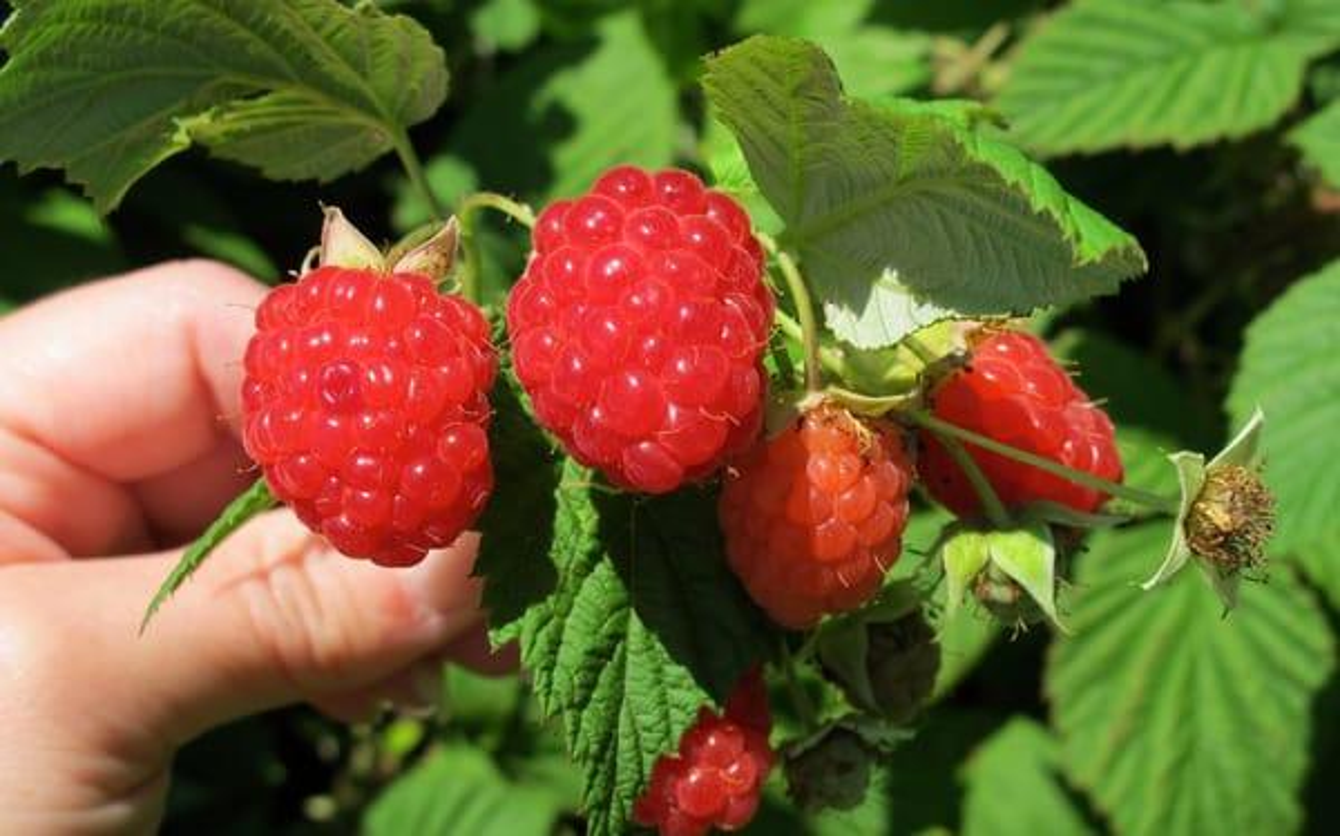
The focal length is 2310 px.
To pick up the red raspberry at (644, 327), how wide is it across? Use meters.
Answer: 0.021
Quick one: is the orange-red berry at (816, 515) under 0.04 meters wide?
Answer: yes
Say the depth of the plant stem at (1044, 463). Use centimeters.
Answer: 19.9
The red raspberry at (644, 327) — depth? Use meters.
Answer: 0.186
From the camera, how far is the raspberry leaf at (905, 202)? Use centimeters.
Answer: 19.9
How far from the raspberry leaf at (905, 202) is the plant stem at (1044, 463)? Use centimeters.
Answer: 2.5
